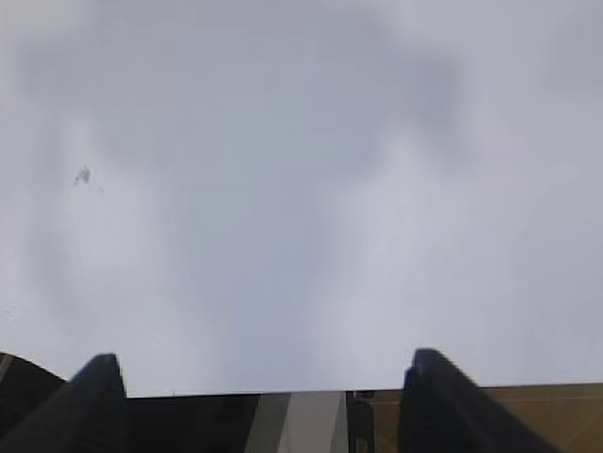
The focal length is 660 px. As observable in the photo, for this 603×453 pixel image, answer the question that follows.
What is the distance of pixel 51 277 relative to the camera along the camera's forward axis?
0.897 ft

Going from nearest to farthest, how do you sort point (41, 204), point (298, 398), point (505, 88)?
point (505, 88)
point (41, 204)
point (298, 398)

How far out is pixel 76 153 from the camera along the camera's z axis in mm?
262

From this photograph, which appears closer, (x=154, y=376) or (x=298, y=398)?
(x=154, y=376)

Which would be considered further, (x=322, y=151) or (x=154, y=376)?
(x=154, y=376)

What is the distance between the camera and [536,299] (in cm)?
25.6

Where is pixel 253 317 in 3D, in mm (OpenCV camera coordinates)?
(-20, 37, 268)

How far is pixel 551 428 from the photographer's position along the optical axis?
3.573ft

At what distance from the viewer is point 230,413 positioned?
72.0cm

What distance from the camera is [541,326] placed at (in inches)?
10.16

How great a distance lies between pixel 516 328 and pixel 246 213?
0.370ft

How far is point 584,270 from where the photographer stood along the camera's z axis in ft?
0.828

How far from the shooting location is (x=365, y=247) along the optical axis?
0.258 m

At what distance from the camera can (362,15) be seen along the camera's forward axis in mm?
241

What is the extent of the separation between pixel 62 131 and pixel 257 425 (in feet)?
1.825

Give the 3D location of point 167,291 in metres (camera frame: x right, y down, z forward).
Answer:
(-0.055, 0.027, 0.270)

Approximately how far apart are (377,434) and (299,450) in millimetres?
360

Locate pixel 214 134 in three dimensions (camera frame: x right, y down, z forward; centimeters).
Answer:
(-3.4, -3.6, 25.5)

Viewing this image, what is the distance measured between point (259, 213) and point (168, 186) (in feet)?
0.124

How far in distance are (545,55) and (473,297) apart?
0.091m

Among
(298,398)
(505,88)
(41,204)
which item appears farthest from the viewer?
(298,398)

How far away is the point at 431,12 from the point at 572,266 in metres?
0.107

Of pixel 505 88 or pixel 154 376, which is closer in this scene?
pixel 505 88
